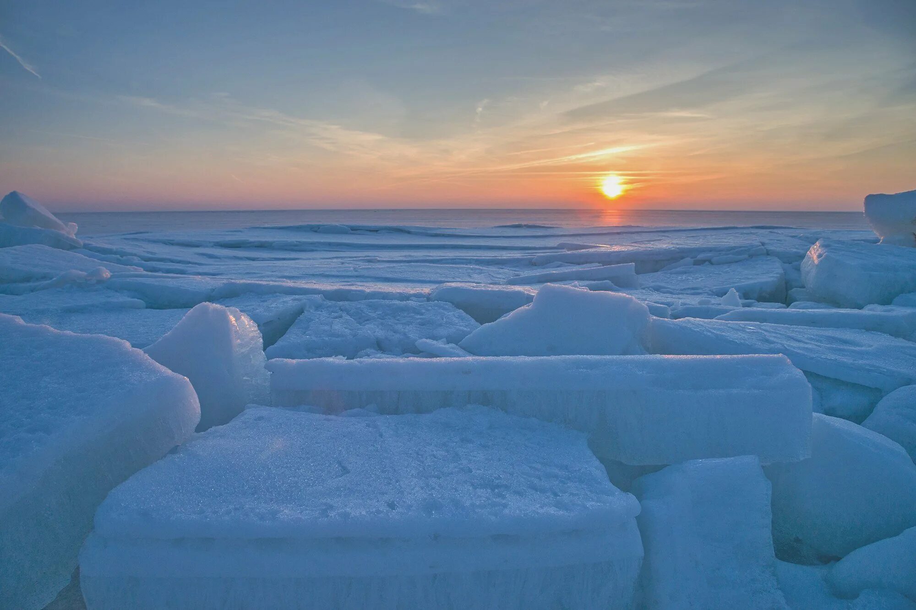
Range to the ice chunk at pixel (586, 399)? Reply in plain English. The distance from the camera to the ice chunk at pixel (586, 399) is 167.4cm.
